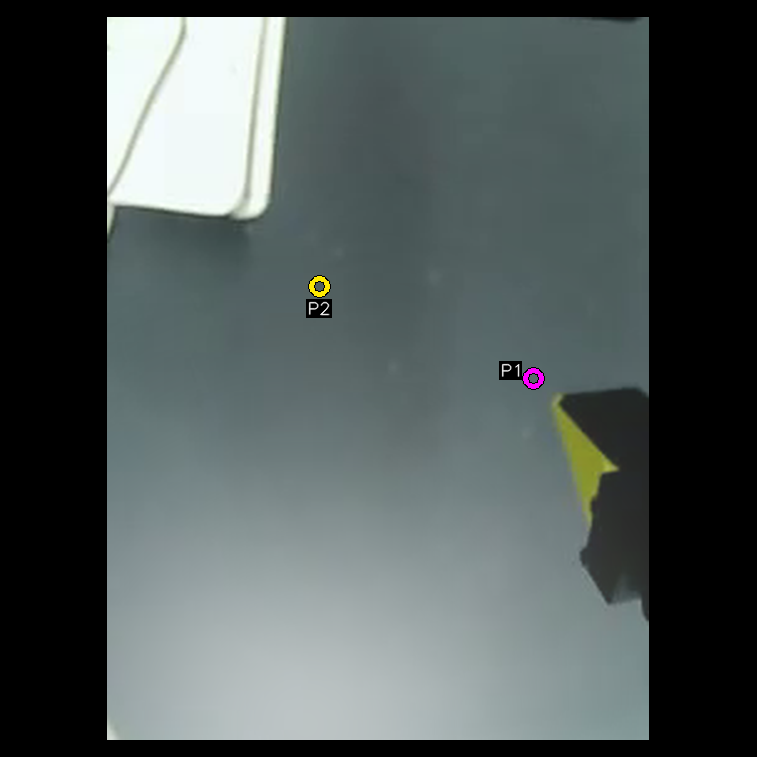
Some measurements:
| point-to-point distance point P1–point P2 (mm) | 155 |
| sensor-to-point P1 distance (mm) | 348 |
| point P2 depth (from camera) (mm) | 325 |
